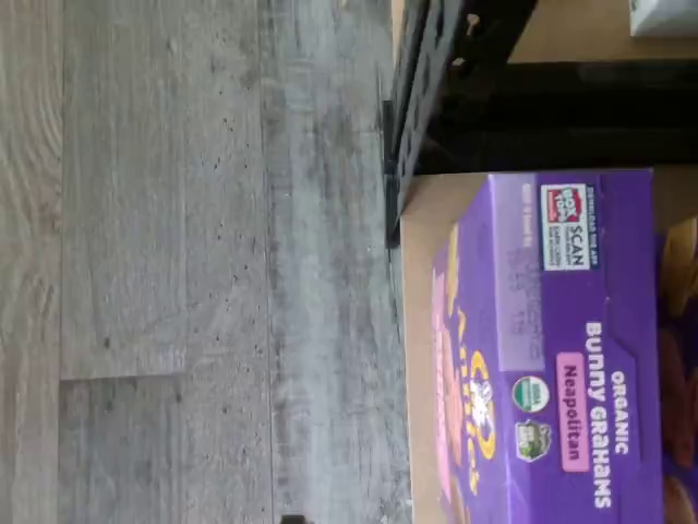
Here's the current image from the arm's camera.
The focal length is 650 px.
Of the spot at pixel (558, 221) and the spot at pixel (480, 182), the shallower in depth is the spot at pixel (558, 221).
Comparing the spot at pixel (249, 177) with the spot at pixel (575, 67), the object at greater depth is the spot at pixel (249, 177).
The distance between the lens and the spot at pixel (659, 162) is 15.0 inches.
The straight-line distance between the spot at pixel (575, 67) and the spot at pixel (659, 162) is 3.5 inches.
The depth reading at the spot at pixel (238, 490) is 17.3 inches.
